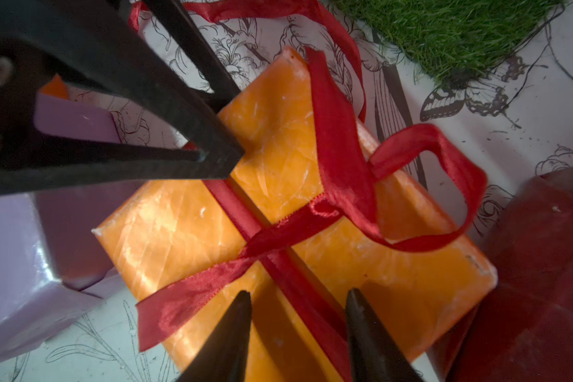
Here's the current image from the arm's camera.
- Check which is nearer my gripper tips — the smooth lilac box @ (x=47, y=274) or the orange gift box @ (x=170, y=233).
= orange gift box
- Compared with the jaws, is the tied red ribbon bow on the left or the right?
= right
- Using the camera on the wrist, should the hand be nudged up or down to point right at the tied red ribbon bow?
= up
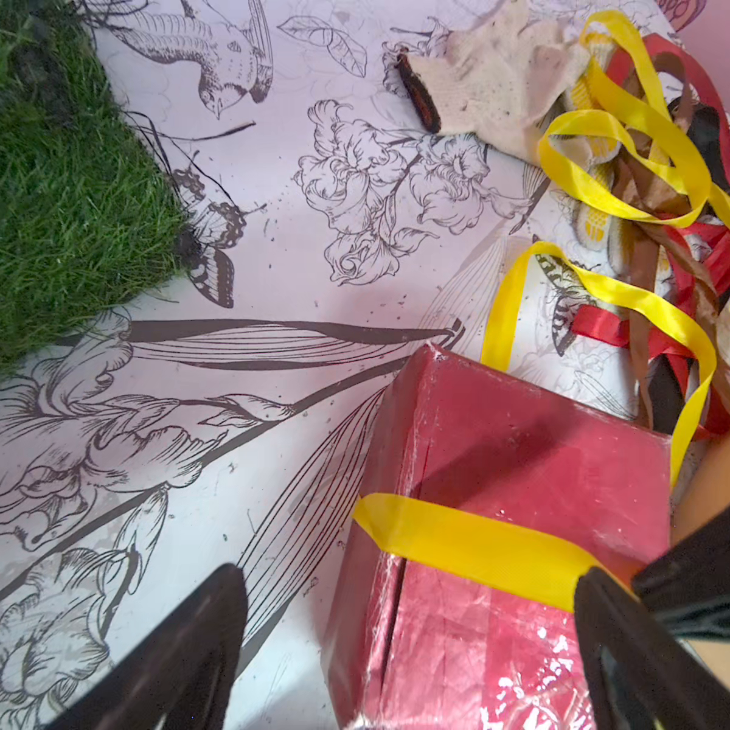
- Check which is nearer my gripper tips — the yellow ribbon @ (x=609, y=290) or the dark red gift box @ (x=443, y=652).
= dark red gift box
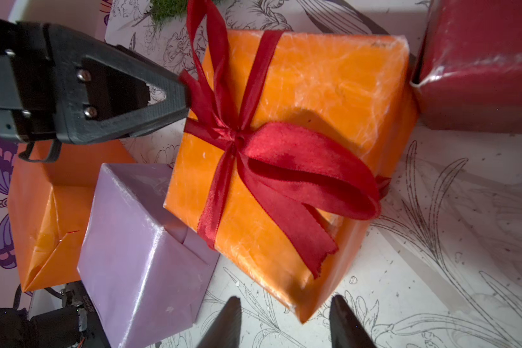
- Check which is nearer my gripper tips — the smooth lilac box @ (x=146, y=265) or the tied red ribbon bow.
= tied red ribbon bow
